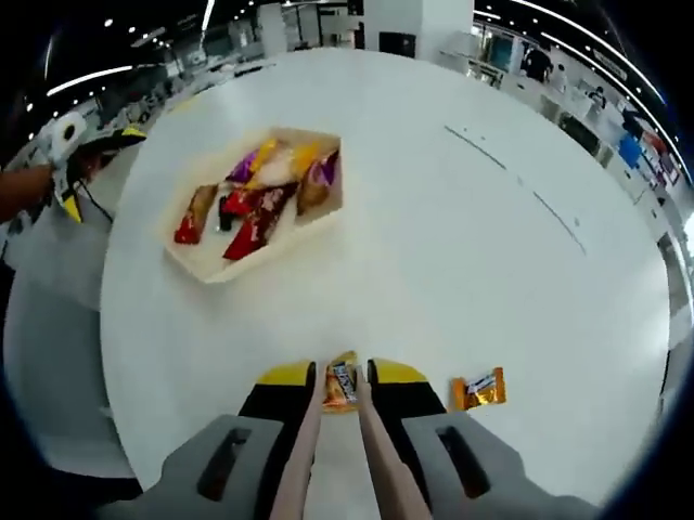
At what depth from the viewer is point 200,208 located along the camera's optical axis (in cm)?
20.5

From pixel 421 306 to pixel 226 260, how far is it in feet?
0.536

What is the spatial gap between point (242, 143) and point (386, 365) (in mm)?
296

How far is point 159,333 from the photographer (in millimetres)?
153

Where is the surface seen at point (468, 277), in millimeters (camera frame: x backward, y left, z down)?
(-167, -102, 13)

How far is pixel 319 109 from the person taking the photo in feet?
1.150

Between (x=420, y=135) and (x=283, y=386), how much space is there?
13.30 inches

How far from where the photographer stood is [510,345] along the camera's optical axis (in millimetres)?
134

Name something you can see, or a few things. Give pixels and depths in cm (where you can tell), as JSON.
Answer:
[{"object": "small orange snack packet", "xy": [342, 386]}, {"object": "tray", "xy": [206, 269], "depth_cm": 17.8}]

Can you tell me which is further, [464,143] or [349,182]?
[464,143]

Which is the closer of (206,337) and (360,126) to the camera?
(206,337)

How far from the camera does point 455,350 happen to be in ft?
0.456

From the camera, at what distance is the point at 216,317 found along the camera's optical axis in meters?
0.161

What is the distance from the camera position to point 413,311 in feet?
0.515

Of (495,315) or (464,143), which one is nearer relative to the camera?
(495,315)

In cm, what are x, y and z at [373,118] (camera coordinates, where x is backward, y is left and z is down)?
(-31.8, -4.9, -23.1)

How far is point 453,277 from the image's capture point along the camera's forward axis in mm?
168

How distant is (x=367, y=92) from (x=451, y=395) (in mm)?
534
